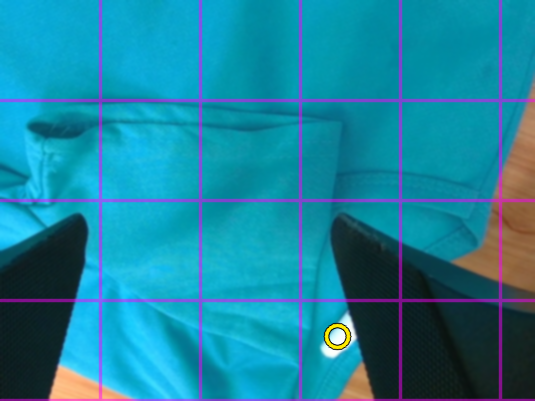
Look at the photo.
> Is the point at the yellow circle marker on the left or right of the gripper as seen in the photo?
Right.
